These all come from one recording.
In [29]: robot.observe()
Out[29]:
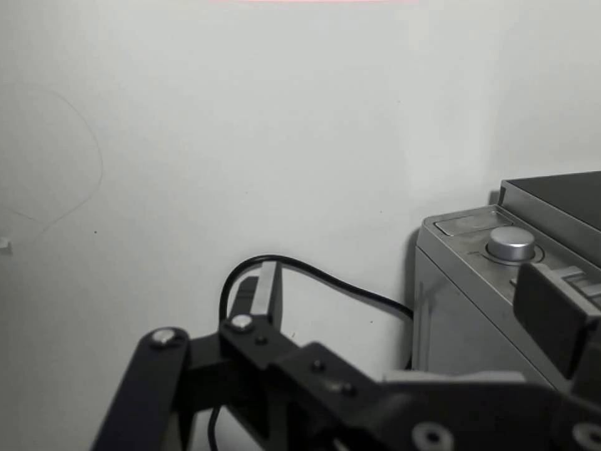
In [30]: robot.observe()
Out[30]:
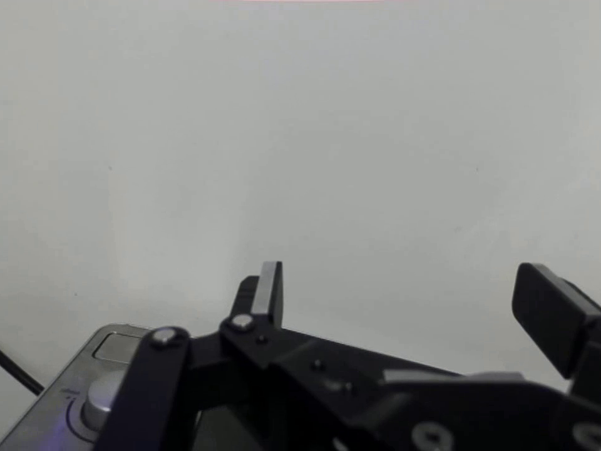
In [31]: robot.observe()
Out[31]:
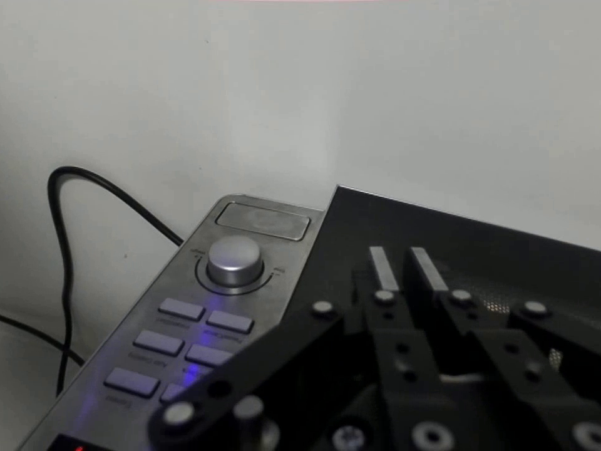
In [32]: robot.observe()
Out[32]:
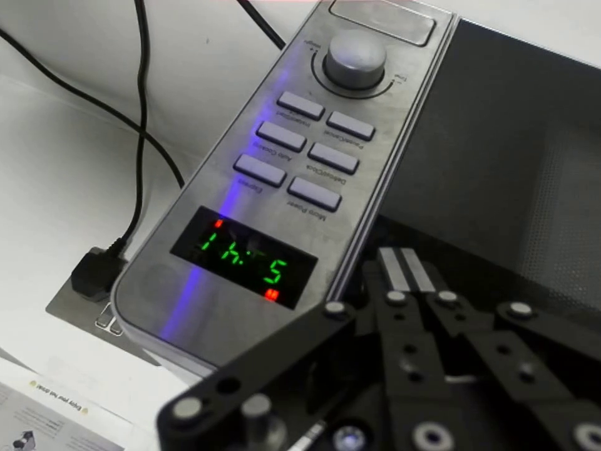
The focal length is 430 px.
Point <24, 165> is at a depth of 55.0 centimetres.
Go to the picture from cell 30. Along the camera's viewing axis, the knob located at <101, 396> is 21.2 centimetres out.
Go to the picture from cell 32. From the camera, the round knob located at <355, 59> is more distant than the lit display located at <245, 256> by 4.0 centimetres.
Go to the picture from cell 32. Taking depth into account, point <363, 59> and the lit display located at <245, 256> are 11.8 centimetres apart.
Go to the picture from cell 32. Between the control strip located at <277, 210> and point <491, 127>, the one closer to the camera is the control strip located at <277, 210>.
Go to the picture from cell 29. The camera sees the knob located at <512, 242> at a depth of 29.8 centimetres.
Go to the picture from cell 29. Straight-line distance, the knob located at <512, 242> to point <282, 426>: 25.6 centimetres.
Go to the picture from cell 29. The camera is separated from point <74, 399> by 39.1 centimetres.
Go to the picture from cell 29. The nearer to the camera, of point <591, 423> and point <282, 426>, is point <591, 423>.
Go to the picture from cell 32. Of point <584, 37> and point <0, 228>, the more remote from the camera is point <0, 228>.
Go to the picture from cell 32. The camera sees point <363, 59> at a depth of 21.6 centimetres.
